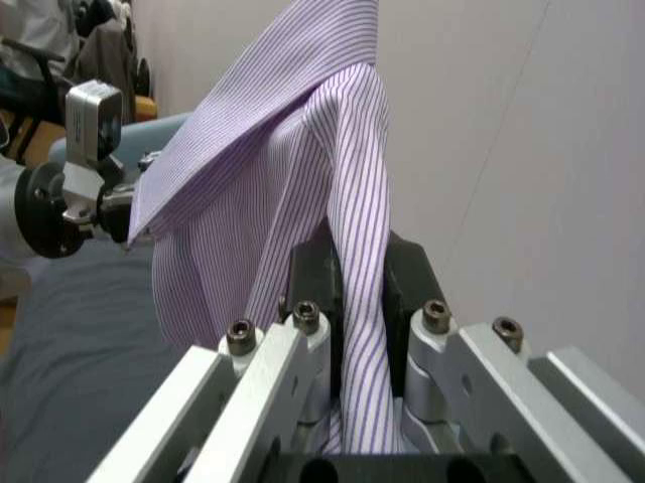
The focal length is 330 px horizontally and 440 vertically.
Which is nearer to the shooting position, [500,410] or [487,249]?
[500,410]

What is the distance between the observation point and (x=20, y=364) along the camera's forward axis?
728mm

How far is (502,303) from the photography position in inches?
20.93

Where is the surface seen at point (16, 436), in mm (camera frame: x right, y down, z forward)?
(-594, 283, 636)

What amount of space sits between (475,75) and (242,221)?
55.7 centimetres

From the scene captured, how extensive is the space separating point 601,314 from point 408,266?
46.9 cm

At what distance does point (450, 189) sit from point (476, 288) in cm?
14.5

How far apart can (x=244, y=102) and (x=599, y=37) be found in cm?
52.4

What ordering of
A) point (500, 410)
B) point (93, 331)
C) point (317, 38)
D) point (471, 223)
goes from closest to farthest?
point (500, 410) < point (317, 38) < point (471, 223) < point (93, 331)

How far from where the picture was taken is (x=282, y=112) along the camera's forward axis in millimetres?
151

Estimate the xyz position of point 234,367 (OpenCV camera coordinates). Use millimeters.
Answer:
(-22, 24, 84)

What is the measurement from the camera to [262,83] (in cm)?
16.2

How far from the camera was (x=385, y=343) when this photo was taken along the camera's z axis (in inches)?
4.05

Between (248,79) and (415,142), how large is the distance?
0.572m

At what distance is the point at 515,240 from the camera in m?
0.518

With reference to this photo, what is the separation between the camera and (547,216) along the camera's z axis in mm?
483

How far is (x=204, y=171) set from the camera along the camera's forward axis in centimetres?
17.5

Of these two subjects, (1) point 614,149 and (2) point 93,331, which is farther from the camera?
(2) point 93,331

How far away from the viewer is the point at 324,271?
11.0 centimetres

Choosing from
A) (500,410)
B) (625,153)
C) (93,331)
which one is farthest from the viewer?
(93,331)

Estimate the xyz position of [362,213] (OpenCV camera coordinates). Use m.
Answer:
(0.015, -0.008, 0.115)

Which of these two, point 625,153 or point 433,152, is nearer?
point 625,153

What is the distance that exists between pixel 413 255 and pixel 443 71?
2.014ft
